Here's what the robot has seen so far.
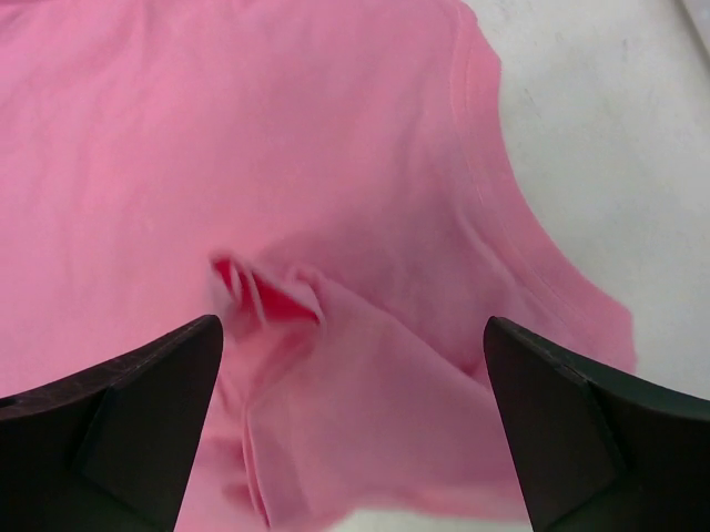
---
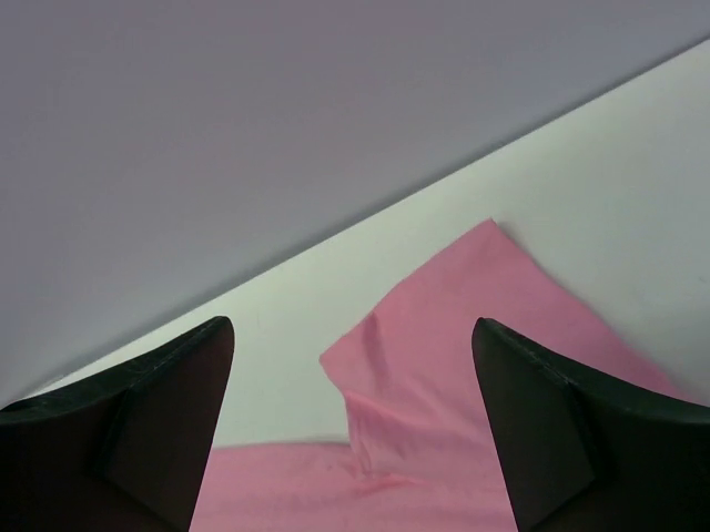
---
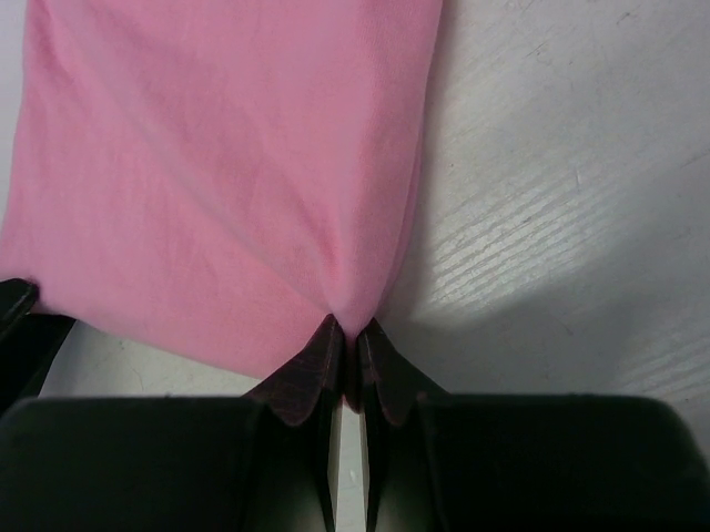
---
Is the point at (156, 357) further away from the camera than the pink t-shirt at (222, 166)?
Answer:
Yes
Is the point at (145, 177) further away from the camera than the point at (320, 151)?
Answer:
Yes
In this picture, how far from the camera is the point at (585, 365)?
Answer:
The point at (585, 365) sits about 11.9 centimetres away.
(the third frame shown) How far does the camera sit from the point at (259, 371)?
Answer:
The point at (259, 371) sits about 16.5 centimetres away.
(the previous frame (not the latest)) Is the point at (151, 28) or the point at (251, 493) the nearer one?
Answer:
I'd say the point at (151, 28).
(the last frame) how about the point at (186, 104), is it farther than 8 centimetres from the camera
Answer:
Yes
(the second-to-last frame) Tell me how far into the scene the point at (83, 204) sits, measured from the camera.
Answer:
Maybe 29.7 centimetres.
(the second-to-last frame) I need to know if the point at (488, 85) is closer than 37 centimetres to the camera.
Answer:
Yes
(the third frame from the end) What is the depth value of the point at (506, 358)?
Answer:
12.5 centimetres from the camera.
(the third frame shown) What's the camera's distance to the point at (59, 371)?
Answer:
It's roughly 26.4 centimetres from the lens.
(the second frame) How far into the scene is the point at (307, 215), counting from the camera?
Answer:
Roughly 37.6 centimetres.
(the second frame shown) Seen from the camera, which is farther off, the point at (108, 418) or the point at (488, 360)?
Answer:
My answer is the point at (488, 360).
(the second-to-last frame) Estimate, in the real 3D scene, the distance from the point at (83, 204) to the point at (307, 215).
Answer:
Somewhere around 16.6 centimetres.
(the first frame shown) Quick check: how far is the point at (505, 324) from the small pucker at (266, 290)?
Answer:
My estimate is 11.9 centimetres.
